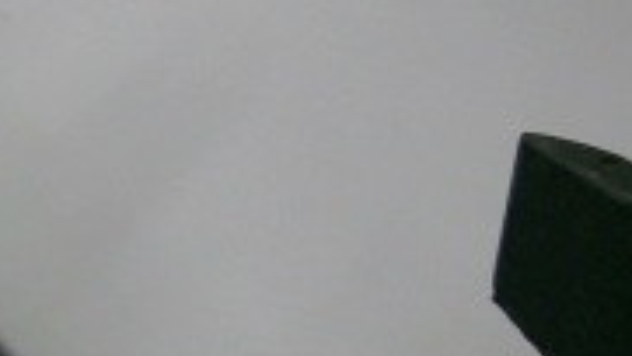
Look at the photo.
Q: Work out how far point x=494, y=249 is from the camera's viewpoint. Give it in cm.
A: Roughly 28.7 cm
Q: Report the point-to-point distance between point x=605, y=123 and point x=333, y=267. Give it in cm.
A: Roughly 12.5 cm
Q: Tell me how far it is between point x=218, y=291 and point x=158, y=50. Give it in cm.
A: Roughly 10.0 cm
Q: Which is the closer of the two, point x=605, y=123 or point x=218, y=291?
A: Point x=218, y=291
